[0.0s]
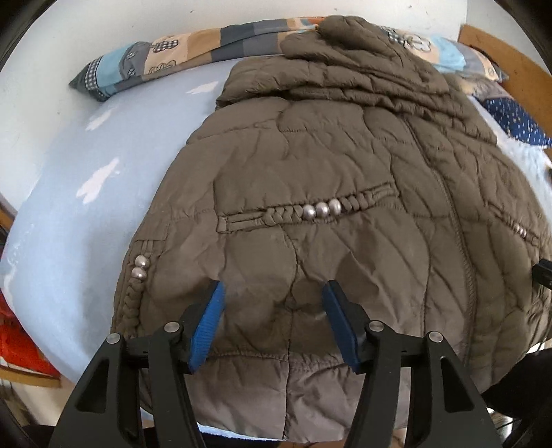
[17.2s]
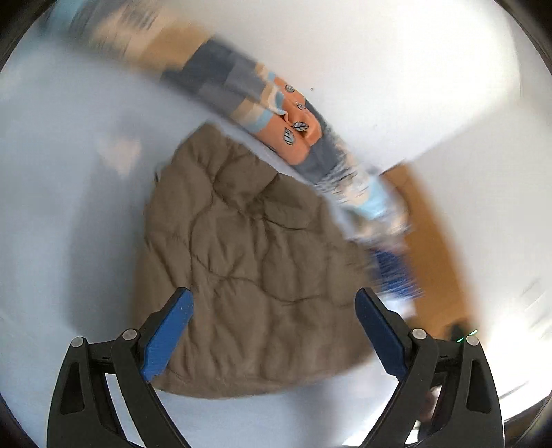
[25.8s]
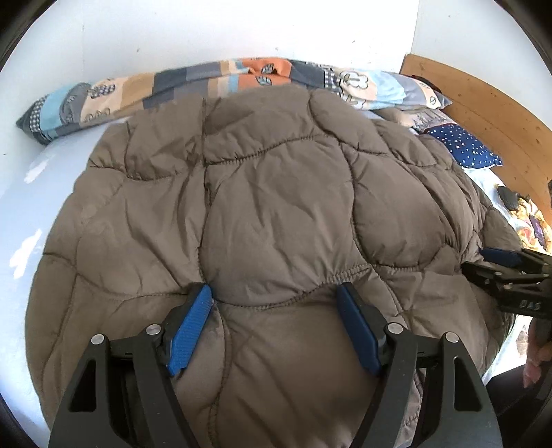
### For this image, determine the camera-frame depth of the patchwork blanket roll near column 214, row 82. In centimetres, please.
48.5

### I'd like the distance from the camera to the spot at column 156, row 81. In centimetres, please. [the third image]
42.2

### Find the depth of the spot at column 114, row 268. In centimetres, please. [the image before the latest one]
19.0

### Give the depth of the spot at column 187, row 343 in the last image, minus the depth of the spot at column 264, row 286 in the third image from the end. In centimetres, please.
-4.6

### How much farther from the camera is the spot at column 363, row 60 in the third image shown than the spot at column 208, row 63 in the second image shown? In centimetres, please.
46.3

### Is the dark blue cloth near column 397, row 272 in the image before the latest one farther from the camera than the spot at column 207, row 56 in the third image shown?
yep

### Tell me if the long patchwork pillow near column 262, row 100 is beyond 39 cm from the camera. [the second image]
yep

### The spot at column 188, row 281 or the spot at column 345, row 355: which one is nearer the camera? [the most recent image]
spot at column 345, row 355

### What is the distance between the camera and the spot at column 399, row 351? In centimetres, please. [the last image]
5.4

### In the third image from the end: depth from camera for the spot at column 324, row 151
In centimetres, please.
16.5

